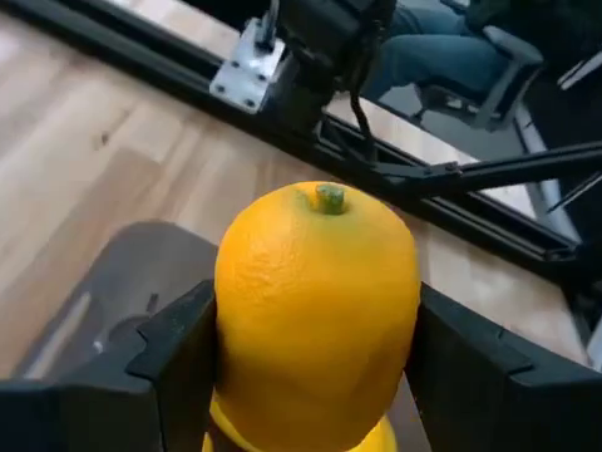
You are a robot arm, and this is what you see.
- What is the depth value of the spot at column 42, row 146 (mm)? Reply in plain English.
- Maybe 284 mm.
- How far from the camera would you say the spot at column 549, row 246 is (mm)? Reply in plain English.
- Depth: 487 mm.
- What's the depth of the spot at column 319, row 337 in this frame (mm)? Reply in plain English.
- The camera is 80 mm from the spot at column 319, row 337.
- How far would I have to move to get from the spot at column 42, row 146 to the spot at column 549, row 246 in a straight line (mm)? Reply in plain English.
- 524 mm
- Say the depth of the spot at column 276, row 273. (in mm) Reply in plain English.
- That's 82 mm.
